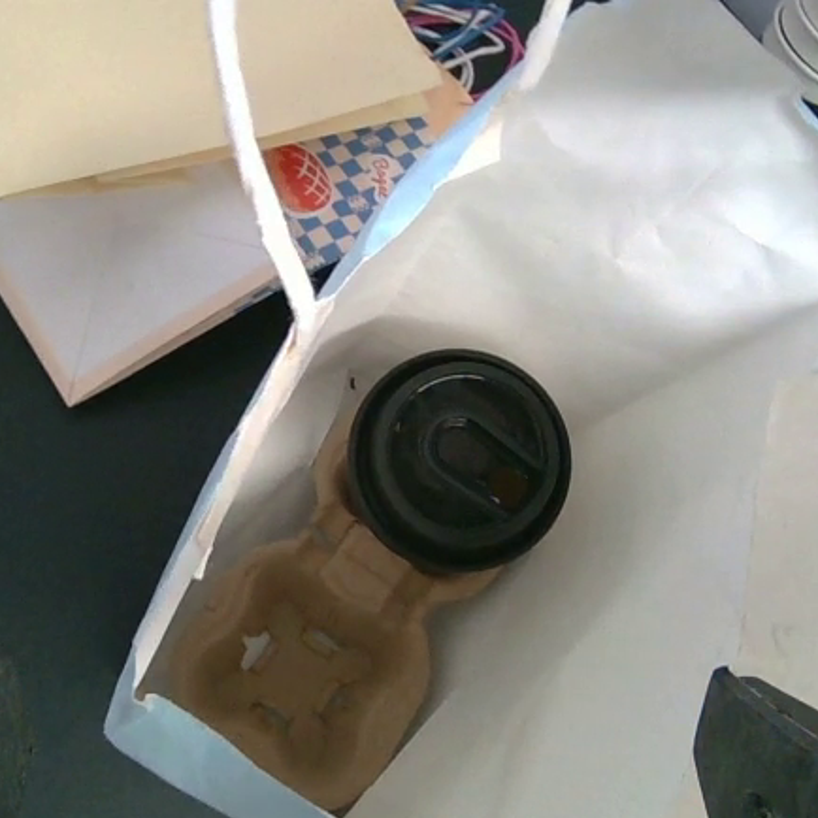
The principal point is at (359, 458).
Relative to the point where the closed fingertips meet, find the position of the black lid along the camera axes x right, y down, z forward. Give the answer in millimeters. (39, -35, 199)
